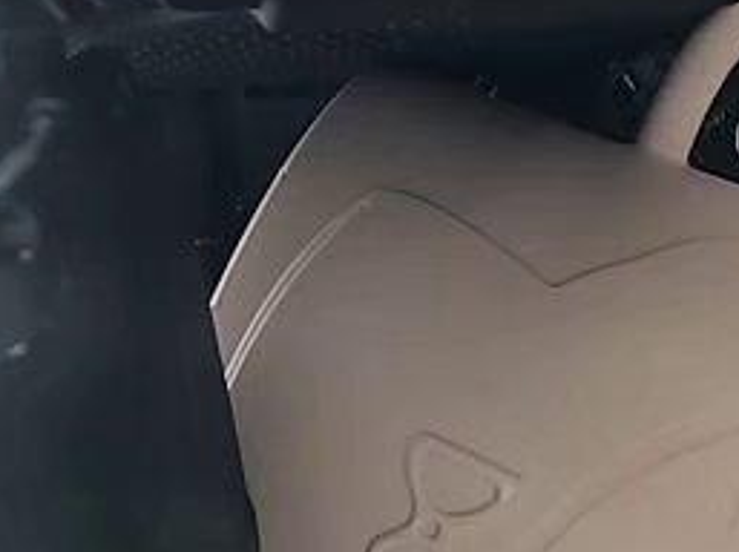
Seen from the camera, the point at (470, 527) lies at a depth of 3.2 inches.
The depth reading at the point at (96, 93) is 2.4 inches.
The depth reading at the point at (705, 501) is 3.1 inches.
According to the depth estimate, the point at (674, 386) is 3.2 inches from the camera.
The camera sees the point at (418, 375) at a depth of 3.3 inches.
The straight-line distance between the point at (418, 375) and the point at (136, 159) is 1.4 inches.
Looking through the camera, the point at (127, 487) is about 2.7 inches away.
